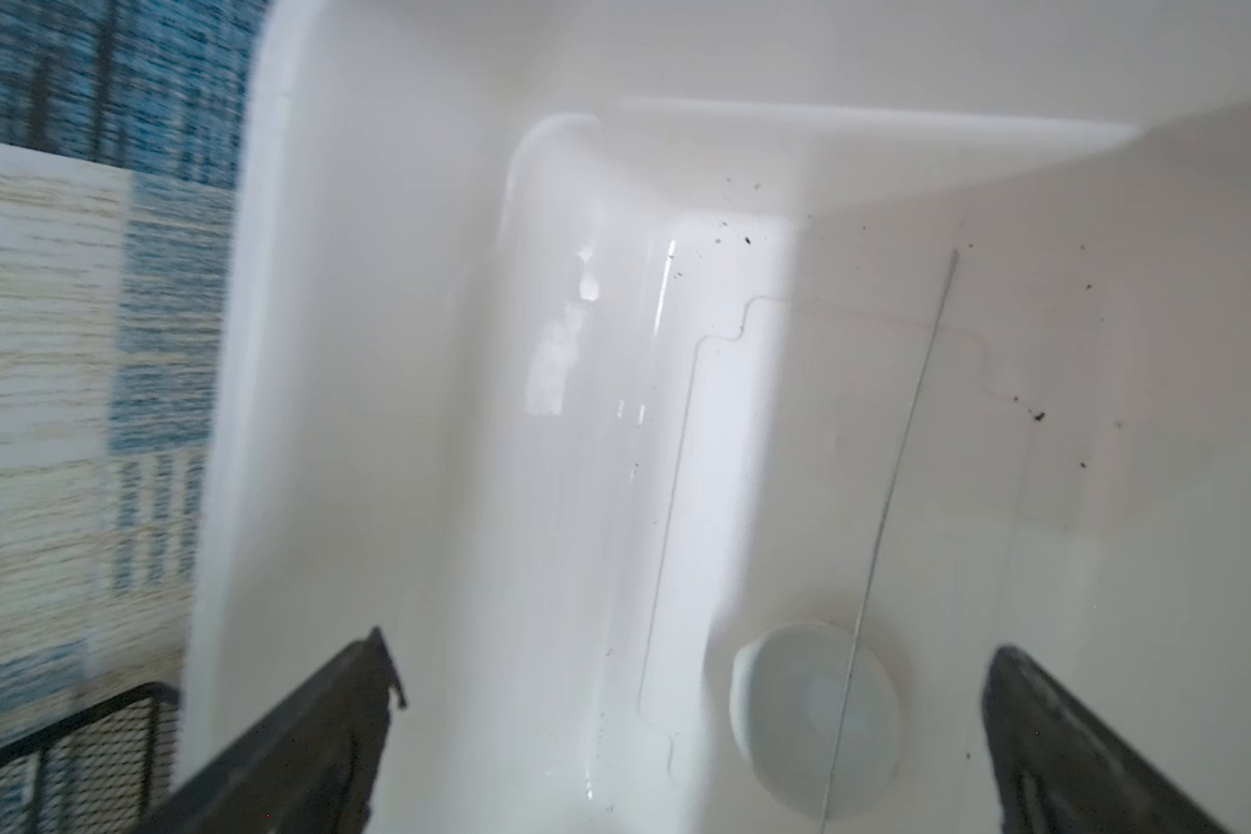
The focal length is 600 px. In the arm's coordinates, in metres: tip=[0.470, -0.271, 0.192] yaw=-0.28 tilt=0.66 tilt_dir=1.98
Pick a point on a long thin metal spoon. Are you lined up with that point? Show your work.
Long thin metal spoon: at (892, 482)
Spot straight below the gripper: (862, 478)
Error right in the image ~ 0.012 m
Error up in the image ~ -0.001 m
Image right, in the arm's axes = (cos(yaw), sin(yaw)) = (cos(-0.28), sin(-0.28)) = (0.961, -0.276)
Image up, in the arm's axes = (-sin(yaw), cos(yaw)) = (0.276, 0.961)
Move = error right * image right + error up * image up = 0.012 * (0.961, -0.276) + (-0.001) * (0.276, 0.961) = (0.011, -0.004) m
Goal = tip + move = (0.470, -0.271) + (0.011, -0.004) = (0.481, -0.275) m
Length of the move = sqrt(0.011**2 + (-0.004)**2) = 0.012 m
Lined up (within 0.02 m)? 0.012 < 0.02, so yes
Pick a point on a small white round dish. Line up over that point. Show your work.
Small white round dish: at (817, 717)
Spot straight below the gripper: (862, 478)
Error right in the image ~ -0.016 m
Error up in the image ~ -0.088 m
Image right, in the arm's axes = (cos(yaw), sin(yaw)) = (cos(-0.28), sin(-0.28)) = (0.961, -0.276)
Image up, in the arm's axes = (-sin(yaw), cos(yaw)) = (0.276, 0.961)
Move = error right * image right + error up * image up = -0.016 * (0.961, -0.276) + (-0.088) * (0.276, 0.961) = (-0.040, -0.080) m
Goal = tip + move = (0.470, -0.271) + (-0.040, -0.080) = (0.430, -0.351) m
Length of the move = sqrt((-0.040)**2 + (-0.080)**2) = 0.089 m
Lined up already (within 0.02 m)? 0.089 >= 0.02, so no
